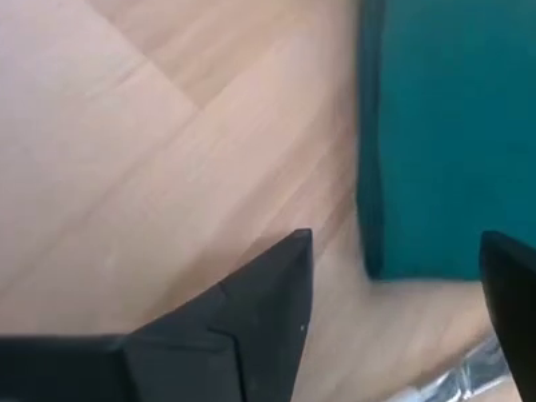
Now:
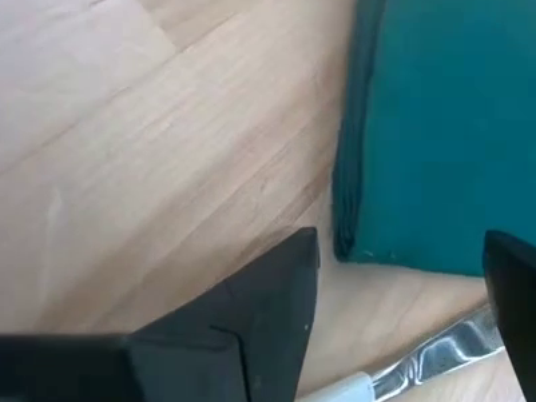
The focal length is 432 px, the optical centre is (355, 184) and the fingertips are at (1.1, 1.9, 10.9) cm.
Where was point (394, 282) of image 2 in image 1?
[432, 296]
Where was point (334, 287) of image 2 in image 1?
[375, 306]
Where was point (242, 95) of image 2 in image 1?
[260, 140]
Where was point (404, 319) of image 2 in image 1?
[446, 332]
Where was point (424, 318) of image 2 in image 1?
[466, 330]
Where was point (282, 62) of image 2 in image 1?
[292, 104]
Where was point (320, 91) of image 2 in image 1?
[330, 127]
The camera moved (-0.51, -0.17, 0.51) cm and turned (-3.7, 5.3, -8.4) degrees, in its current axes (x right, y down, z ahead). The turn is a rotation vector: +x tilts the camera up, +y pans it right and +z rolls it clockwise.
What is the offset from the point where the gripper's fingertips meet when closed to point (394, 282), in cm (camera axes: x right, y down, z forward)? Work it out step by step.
Match in image 1: (432, 296)
Lens distortion: small
With the camera's turn undone = (432, 296) rotated by (3.7, -5.3, 8.4) degrees = (376, 273)
Shift in x = 376 - 394 = -18 px
Pixels from centre = 376 - 355 = 21 px
Depth = (focal length * move right - pixels from centre * move ahead) / shift = (432 * (-0.51) - 21 * 0.51) / (-18) = (-220.32 - 10.71) / (-18) = -231.03 / (-18) = 12.8 cm
Right of the camera = (x - centre x) * depth / focal length = (394 - 355) * 12.8 / 432 = 1.2 cm
Down from the camera = (y - centre y) * depth / focal length = (282 - 184) * 12.8 / 432 = 2.9 cm
Offset = (right, down, depth) - fingertips = (1.2, 2.9, 12.8) - (1.1, 1.9, 10.9) = (0.1, 1.0, 1.9) cm
Between the fingers? maybe
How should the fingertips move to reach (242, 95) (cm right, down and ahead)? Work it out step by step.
Match in image 1: (260, 140)
Lens distortion: small
With the camera's turn undone = (260, 140) rotated by (3.7, -5.3, 8.4) degrees = (226, 93)
Shift in x = 226 - 242 = -16 px
Pixels from centre = 226 - 355 = -129 px
Depth = (focal length * move right - pixels from centre * move ahead) / shift = (432 * (-0.51) - (-129) * 0.51) / (-16) = (-220.32 - (-65.79)) / (-16) = -154.53 / (-16) = 9.7 cm
Right of the camera = (x - centre x) * depth / focal length = (242 - 355) * 9.7 / 432 = -2.5 cm
Down from the camera = (y - centre y) * depth / focal length = (95 - 184) * 9.7 / 432 = -2.0 cm
Offset = (right, down, depth) - fingertips = (-2.5, -2.0, 9.7) - (1.1, 1.9, 10.9) = (-3.6, -3.9, -1.2) cm
Between the fingers? no
